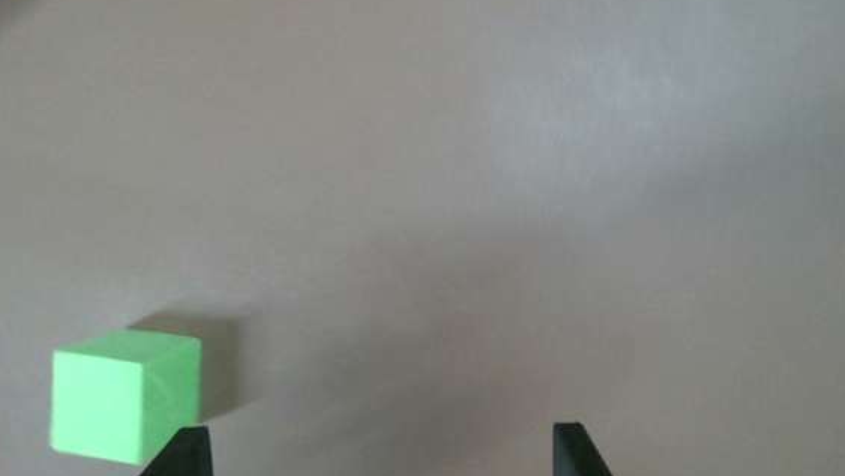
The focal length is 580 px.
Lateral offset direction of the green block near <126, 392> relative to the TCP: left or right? left
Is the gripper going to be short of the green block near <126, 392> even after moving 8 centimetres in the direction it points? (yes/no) yes
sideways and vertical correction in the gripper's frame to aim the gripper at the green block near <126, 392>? 16.1 centimetres to the left, 6.1 centimetres down
